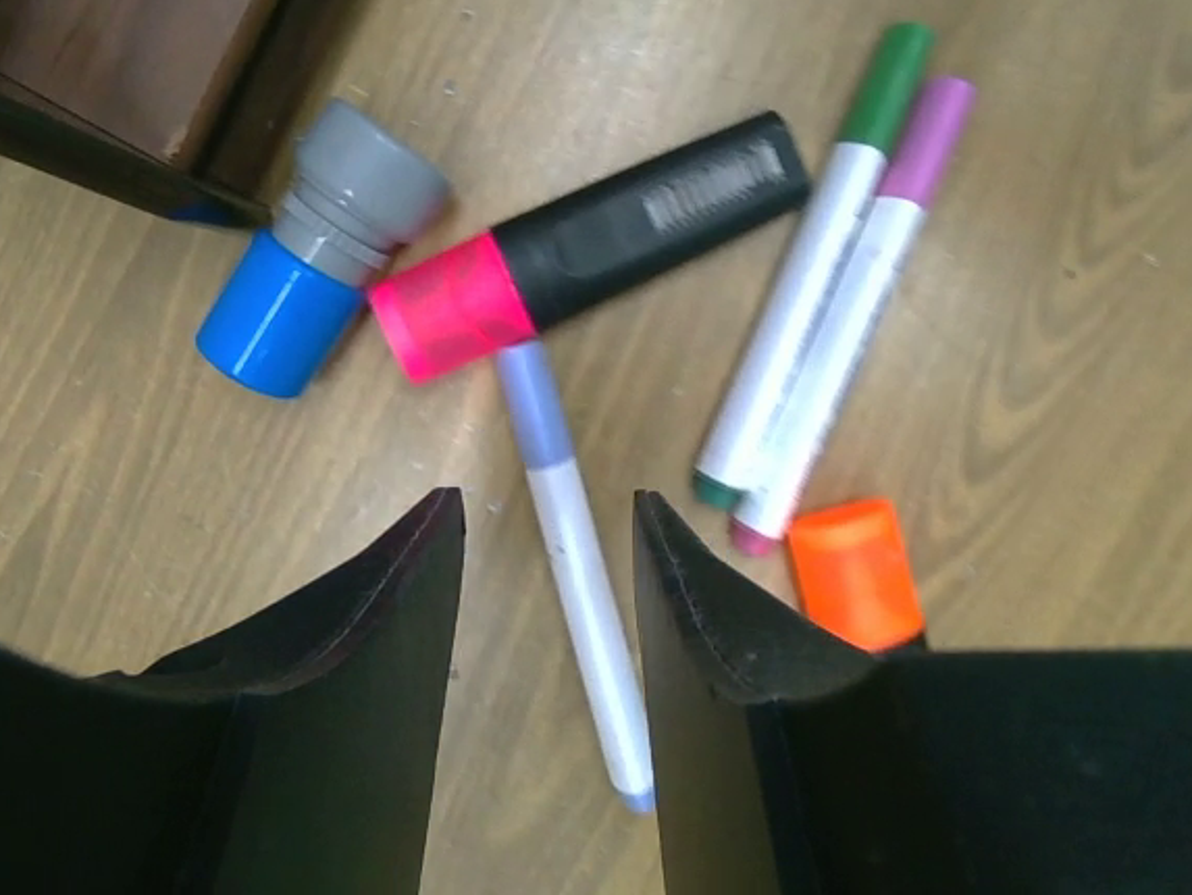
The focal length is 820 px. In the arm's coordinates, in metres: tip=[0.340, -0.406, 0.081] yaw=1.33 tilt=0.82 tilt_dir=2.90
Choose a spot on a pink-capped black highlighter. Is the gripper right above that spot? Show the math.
Pink-capped black highlighter: pixel (600, 252)
Where the gripper would land: (555, 472)
Gap right in the picture ≈ 0.010 m
Gap up in the picture ≈ 0.052 m
Picture right, in the arm's axes = (cos(yaw), sin(yaw)) = (cos(1.33), sin(1.33)) = (0.238, 0.971)
Picture up, in the arm's axes = (-sin(yaw), cos(yaw)) = (-0.971, 0.238)
Move = gap right · picture right + gap up · picture up = 0.010 · (0.238, 0.971) + 0.052 · (-0.971, 0.238) = (-0.048, 0.022) m
New position = tip + move = (0.340, -0.406) + (-0.048, 0.022) = (0.292, -0.384) m
Length of the move = √((-0.048)² + 0.022²) = 0.053 m
Lined up (within 0.02 m)? 0.053 ≥ 0.02, so no
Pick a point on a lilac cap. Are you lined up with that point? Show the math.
Lilac cap: pixel (535, 408)
Where the gripper would land: (555, 472)
Gap right in the picture ≈ -0.005 m
Gap up in the picture ≈ 0.015 m
Picture right, in the arm's axes = (cos(yaw), sin(yaw)) = (cos(1.33), sin(1.33)) = (0.238, 0.971)
Picture up, in the arm's axes = (-sin(yaw), cos(yaw)) = (-0.971, 0.238)
Move = gap right · picture right + gap up · picture up = -0.005 · (0.238, 0.971) + 0.015 · (-0.971, 0.238) = (-0.016, -0.001) m
New position = tip + move = (0.340, -0.406) + (-0.016, -0.001) = (0.324, -0.407) m
Length of the move = √((-0.016)² + (-0.001)²) = 0.016 m
Lined up (within 0.02 m)? 0.016 < 0.02, so yes
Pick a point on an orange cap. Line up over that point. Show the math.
Orange cap: pixel (853, 569)
Where the gripper would land: (555, 472)
Gap right in the picture ≈ 0.071 m
Gap up in the picture ≈ -0.023 m
Picture right, in the arm's axes = (cos(yaw), sin(yaw)) = (cos(1.33), sin(1.33)) = (0.238, 0.971)
Picture up, in the arm's axes = (-sin(yaw), cos(yaw)) = (-0.971, 0.238)
Move = gap right · picture right + gap up · picture up = 0.071 · (0.238, 0.971) + (-0.023) · (-0.971, 0.238) = (0.039, 0.063) m
New position = tip + move = (0.340, -0.406) + (0.039, 0.063) = (0.379, -0.343) m
Length of the move = √(0.039² + 0.063²) = 0.074 m
Lined up to begin with (within 0.02 m)? 0.074 ≥ 0.02, so no
